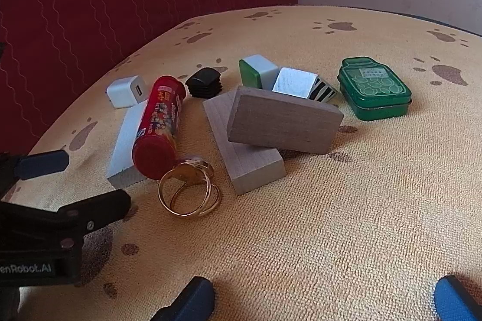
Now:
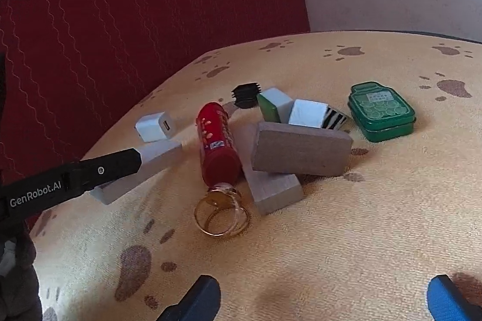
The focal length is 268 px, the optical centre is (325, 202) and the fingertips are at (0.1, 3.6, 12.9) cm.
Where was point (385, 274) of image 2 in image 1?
[375, 270]
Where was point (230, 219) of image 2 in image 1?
[199, 196]
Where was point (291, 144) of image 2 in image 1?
[275, 113]
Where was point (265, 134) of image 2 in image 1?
[246, 99]
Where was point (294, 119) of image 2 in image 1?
[279, 88]
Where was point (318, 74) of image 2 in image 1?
[306, 45]
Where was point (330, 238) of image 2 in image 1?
[313, 225]
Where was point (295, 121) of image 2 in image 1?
[280, 90]
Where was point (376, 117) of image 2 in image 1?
[369, 93]
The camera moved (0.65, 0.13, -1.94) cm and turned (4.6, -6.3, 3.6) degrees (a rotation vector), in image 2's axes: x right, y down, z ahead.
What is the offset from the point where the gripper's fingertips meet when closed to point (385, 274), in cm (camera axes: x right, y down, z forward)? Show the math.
Same point in image 1: (375, 270)
Lens distortion: small
With the camera's turn undone = (375, 270) rotated by (-4.6, 6.3, -3.6) degrees = (413, 291)
Shift in x = 413 − 385 = 28 px
Pixels from centre = 413 − 325 = 88 px
Depth = (focal length × move right − pixels from centre × move ahead) ÷ shift = (268 × 0.65 − 88 × (-1.94)) ÷ 28 = (174.2 − (-170.72)) ÷ 28 = 344.92 ÷ 28 = 12.3 cm
Right of the camera ≈ 2.9 cm
Down from the camera ≈ 3.5 cm
Offset = (right, down, depth) − fingertips = (2.9, 3.5, 12.3) − (0.1, 3.6, 12.9) = (2.8, -0.1, -0.6) cm
Between the fingers? maybe
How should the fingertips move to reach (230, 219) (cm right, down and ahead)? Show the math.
Same point in image 1: (199, 196)
Lens distortion: too large to triangulate
Depth by eye ≈ 16.8 cm
Right of the camera ≈ -6.2 cm
Down from the camera ≈ 1.1 cm
Offset = (right, down, depth) − fingertips = (-6.2, 1.1, 16.8) − (0.1, 3.6, 12.9) = (-6.3, -2.5, 3.9) cm
Between the fingers? no
